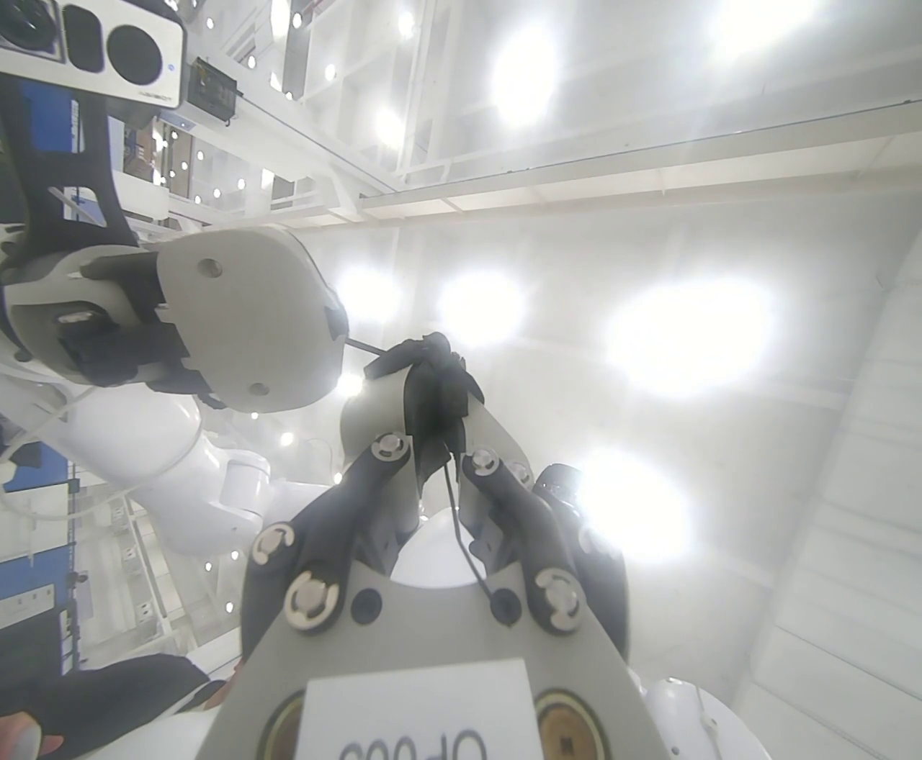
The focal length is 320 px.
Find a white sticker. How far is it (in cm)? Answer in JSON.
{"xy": [475, 711], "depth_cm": 5.0}
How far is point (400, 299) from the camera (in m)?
5.92
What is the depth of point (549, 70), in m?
4.32
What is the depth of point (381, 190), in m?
6.09
